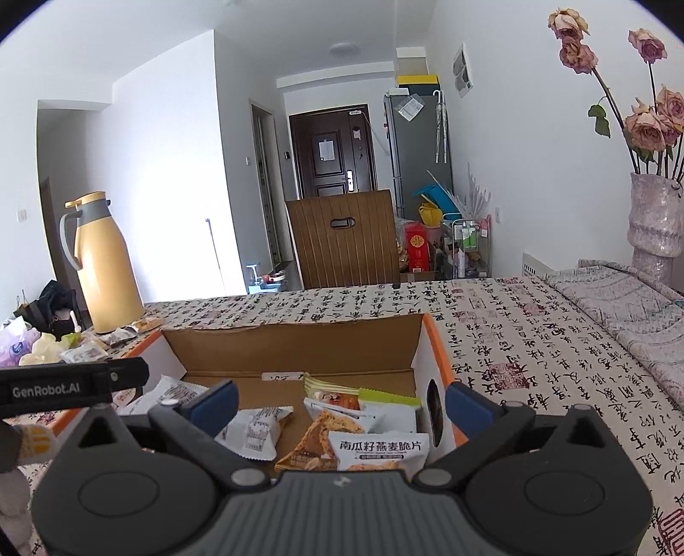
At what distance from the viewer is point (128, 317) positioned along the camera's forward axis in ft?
1.916

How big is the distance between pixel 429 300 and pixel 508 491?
1.625 feet

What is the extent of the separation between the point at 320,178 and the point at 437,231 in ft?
9.447

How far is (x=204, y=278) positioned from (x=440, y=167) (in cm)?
243.4

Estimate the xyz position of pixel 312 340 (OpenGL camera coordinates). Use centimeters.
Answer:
(-3.3, -3.3, -33.7)

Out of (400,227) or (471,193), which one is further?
(471,193)

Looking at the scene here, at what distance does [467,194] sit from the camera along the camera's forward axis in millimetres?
2229

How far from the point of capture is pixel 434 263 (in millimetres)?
1862

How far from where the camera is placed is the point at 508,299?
19.12 inches

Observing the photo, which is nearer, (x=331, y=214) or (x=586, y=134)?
(x=586, y=134)

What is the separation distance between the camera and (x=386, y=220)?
3.750ft

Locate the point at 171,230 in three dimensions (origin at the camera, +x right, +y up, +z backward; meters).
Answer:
(-1.633, 0.747, -2.655)

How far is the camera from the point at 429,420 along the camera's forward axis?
23.6cm

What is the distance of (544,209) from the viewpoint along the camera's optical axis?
1058 mm

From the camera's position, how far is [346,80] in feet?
12.109

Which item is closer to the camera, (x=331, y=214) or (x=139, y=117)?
(x=331, y=214)

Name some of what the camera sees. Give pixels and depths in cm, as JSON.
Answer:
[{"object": "pumpkin-seed oat crisp packet", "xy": [378, 449], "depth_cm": 17.5}]

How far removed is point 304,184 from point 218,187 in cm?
220.2
